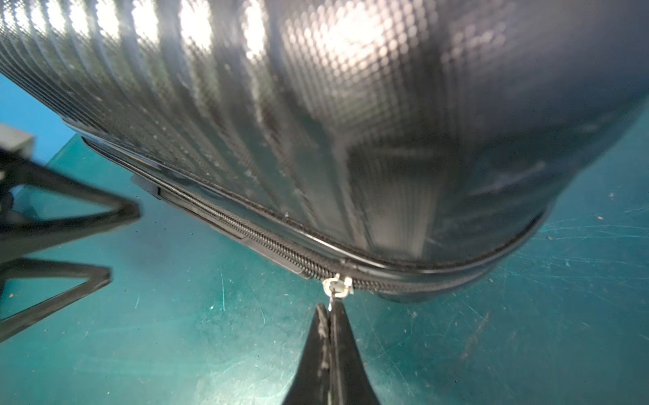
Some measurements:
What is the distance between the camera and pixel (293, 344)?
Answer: 20.2 centimetres
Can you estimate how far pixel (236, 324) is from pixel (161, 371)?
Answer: 8.0 centimetres
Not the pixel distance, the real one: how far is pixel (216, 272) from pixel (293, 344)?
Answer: 11.6 centimetres
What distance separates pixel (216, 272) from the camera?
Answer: 25.5 centimetres
